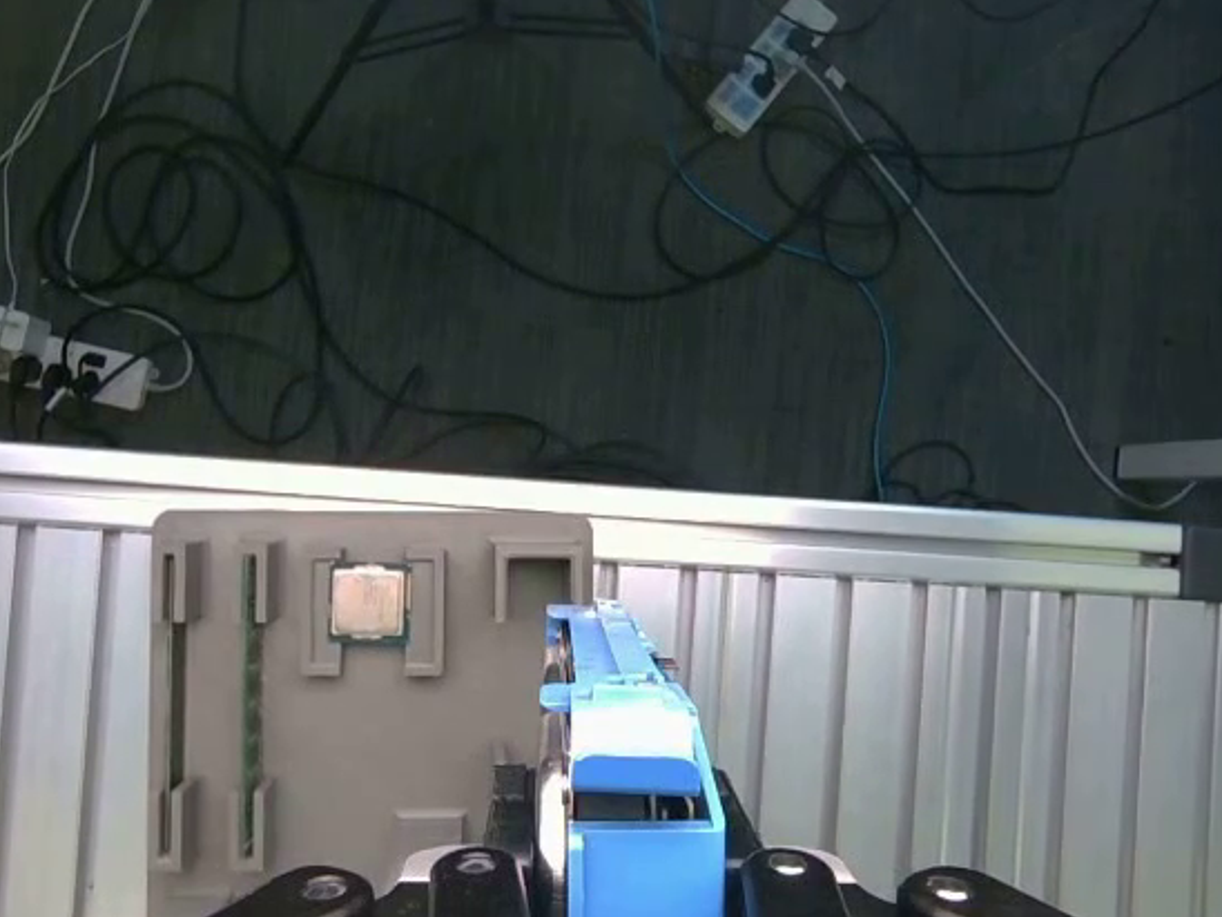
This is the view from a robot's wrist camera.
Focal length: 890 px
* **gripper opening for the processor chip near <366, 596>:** 3.4 cm
